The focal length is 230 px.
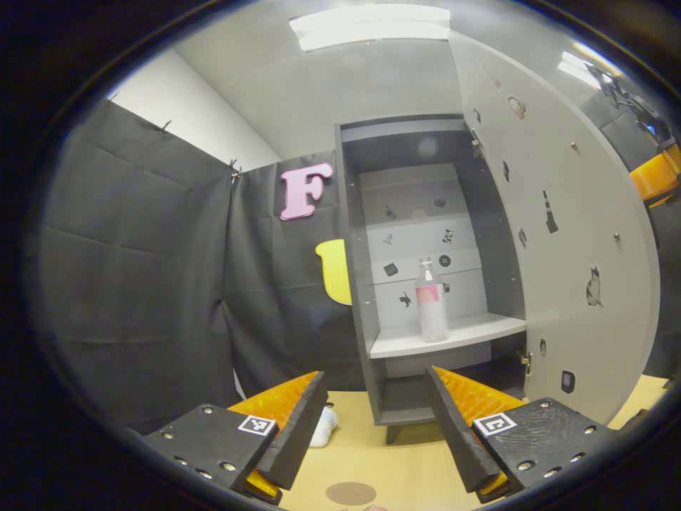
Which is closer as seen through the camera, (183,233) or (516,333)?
(516,333)

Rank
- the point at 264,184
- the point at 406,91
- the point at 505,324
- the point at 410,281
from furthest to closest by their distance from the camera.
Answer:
the point at 406,91 → the point at 264,184 → the point at 410,281 → the point at 505,324

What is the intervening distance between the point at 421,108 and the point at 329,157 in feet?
5.30

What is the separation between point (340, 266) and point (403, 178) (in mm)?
493

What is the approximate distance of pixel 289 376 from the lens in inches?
37.52

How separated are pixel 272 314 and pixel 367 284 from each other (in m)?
0.63

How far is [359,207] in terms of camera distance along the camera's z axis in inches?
26.92

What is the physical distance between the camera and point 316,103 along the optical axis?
1896mm

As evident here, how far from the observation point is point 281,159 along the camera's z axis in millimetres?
2893

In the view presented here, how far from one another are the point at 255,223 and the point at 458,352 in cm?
114.8

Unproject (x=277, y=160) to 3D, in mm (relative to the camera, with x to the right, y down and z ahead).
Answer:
(-878, -1399, 2681)

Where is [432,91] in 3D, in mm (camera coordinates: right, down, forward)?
(844, -1932, 1607)

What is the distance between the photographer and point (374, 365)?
1.467 feet

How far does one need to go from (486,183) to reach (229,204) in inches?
52.06

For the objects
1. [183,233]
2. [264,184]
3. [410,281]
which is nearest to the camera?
[410,281]

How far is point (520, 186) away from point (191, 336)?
4.148 ft

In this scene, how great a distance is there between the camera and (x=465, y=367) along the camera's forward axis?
1.892ft

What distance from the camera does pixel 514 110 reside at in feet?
0.81

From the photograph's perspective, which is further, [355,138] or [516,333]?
[355,138]

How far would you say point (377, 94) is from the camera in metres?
1.75

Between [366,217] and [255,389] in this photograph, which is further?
[255,389]

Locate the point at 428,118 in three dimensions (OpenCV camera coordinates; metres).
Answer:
(0.234, -0.453, 0.503)

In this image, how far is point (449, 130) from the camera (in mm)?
495
